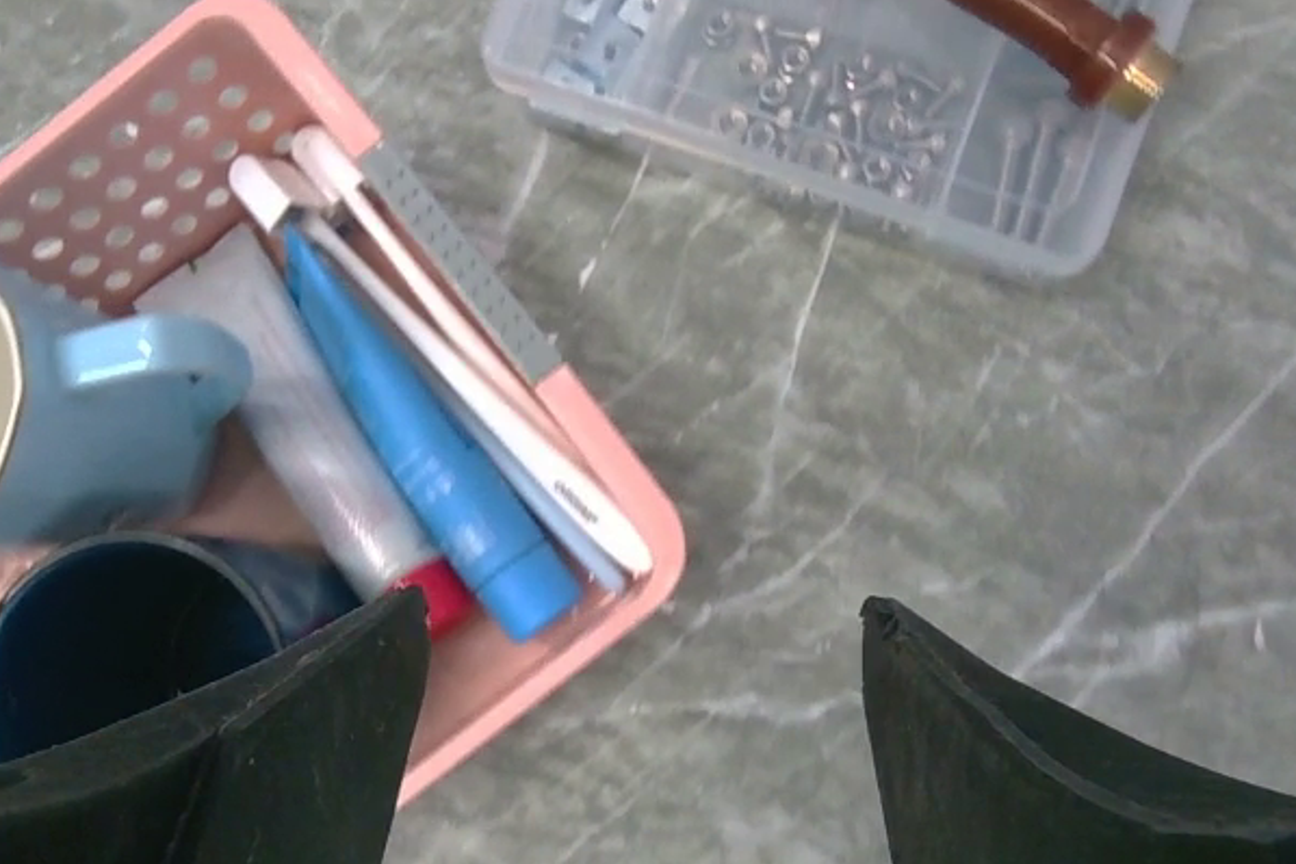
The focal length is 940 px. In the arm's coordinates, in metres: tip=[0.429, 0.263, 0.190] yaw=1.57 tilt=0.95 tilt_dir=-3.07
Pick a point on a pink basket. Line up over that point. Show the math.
Pink basket: pixel (98, 206)
Where the gripper would land: (708, 590)
Offset right in the image ≈ -0.183 m
Offset up in the image ≈ 0.118 m
Image right, in the arm's axes = (cos(yaw), sin(yaw)) = (cos(1.57), sin(1.57)) = (0.001, 1.000)
Image up, in the arm's axes = (-sin(yaw), cos(yaw)) = (-1.000, 0.001)
Move = offset right · image right + offset up · image up = -0.183 · (0.001, 1.000) + 0.118 · (-1.000, 0.001) = (-0.118, -0.183) m
Target = tip + move = (0.429, 0.263) + (-0.118, -0.183) = (0.311, 0.080) m
Distance to move = √((-0.118)² + (-0.183)²) = 0.218 m
Lined up before moving (within 0.02 m)? 0.218 ≥ 0.02, so no
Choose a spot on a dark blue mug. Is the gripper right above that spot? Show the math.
Dark blue mug: pixel (141, 613)
Where the gripper would land: (708, 590)
Offset right in the image ≈ -0.171 m
Offset up in the image ≈ -0.007 m
Image right, in the arm's axes = (cos(yaw), sin(yaw)) = (cos(1.57), sin(1.57)) = (0.001, 1.000)
Image up, in the arm's axes = (-sin(yaw), cos(yaw)) = (-1.000, 0.001)
Move = offset right · image right + offset up · image up = -0.171 · (0.001, 1.000) + (-0.007) · (-1.000, 0.001) = (0.007, -0.171) m
Target = tip + move = (0.429, 0.263) + (0.007, -0.171) = (0.436, 0.092) m
Distance to move = √(0.007² + (-0.171)²) = 0.171 m
Lined up (within 0.02 m)? 0.171 ≥ 0.02, so no
